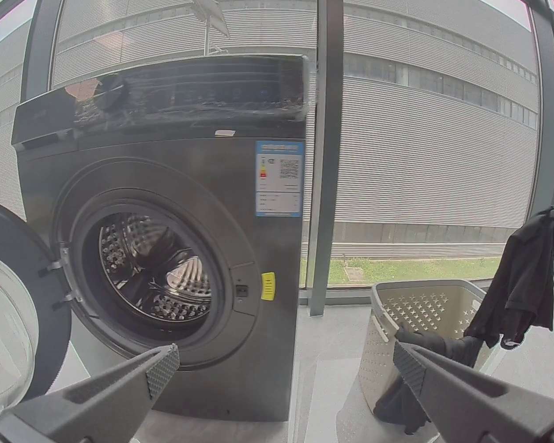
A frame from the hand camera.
Work out how far the spot at pixel column 355, row 351 is from the camera's viewpoint. Round it. Spell it out. Answer: seventy-nine centimetres
Compute the depth of the spot at pixel column 259, row 261 in camera coordinates. Round it. Spell it out. Answer: thirty-seven centimetres
As seen in the photo, which lies farther from the camera: the spot at pixel column 115, row 107 or the spot at pixel column 362, row 376? Answer: the spot at pixel column 362, row 376
Estimate depth: the spot at pixel column 438, row 235. Round it. Spell it out. Answer: one hundred eight centimetres
How far from the camera would you say the spot at pixel column 333, row 321 is? Round it. Spell it out. Answer: ninety-seven centimetres
